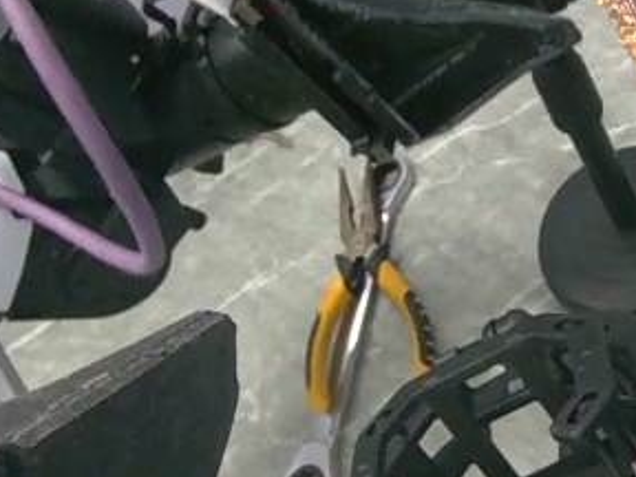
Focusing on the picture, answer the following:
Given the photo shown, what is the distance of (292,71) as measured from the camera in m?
0.38

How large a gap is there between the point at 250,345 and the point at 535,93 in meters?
0.24

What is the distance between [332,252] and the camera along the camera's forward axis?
0.64 metres

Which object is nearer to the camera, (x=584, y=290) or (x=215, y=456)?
(x=215, y=456)

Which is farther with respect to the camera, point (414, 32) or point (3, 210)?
point (3, 210)

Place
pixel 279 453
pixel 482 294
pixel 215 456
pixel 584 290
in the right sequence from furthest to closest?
pixel 279 453
pixel 482 294
pixel 584 290
pixel 215 456

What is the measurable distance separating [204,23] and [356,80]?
6.7cm

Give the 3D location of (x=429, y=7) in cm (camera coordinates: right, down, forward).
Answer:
(4.2, -8.7, 36.0)

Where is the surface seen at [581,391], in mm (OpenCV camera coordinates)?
(67, 39, 238)

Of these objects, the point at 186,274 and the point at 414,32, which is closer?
the point at 414,32

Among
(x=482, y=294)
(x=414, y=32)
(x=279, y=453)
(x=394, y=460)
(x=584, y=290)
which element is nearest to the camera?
(x=394, y=460)

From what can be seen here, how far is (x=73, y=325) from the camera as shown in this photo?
763 millimetres

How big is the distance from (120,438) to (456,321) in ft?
1.48

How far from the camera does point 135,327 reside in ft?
2.36

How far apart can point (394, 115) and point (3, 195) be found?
15.6 cm

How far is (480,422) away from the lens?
268 millimetres

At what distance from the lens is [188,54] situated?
1.320 ft

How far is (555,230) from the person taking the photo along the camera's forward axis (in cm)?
51.8

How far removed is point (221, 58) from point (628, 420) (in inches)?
9.02

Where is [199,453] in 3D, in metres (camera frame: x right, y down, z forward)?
(-0.016, 0.030, 0.142)

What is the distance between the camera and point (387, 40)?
0.36 metres

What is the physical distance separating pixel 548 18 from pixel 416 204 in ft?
0.85

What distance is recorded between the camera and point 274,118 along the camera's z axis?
0.41 metres
